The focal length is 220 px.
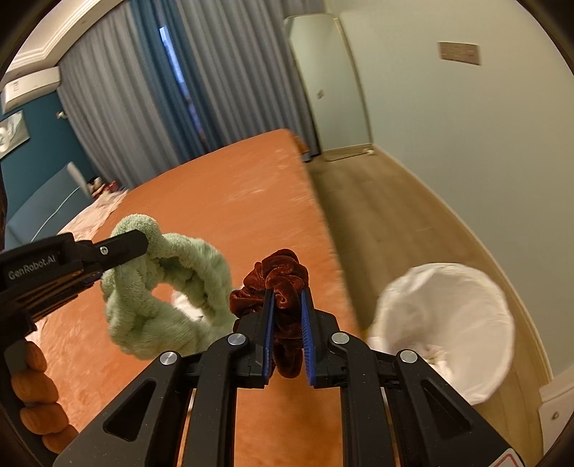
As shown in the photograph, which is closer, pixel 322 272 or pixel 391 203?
pixel 322 272

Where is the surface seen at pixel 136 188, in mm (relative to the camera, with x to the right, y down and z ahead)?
(-1239, -436, 1487)

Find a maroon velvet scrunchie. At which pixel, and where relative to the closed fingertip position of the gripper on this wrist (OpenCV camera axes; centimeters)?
(276,276), offset (-0.8, -1.7, -0.3)

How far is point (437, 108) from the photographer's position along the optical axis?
0.796m

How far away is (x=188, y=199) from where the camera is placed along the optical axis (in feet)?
3.007

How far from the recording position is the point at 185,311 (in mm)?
416

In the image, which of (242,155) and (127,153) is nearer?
(242,155)

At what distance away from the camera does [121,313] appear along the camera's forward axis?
4.08 inches

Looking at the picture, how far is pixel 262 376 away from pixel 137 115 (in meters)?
2.330

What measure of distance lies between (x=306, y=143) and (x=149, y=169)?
1.584m

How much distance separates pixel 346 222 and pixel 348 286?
0.446 meters

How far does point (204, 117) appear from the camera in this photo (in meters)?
1.622

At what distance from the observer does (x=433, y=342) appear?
15.46 inches

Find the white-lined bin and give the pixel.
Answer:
[448, 323]

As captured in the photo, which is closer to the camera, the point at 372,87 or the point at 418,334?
the point at 418,334

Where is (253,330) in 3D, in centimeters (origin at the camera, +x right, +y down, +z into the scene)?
(-1.4, 3.6, 8.6)

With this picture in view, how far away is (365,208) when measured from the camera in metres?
1.307

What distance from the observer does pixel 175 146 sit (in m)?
1.747

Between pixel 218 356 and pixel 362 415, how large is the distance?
0.050m
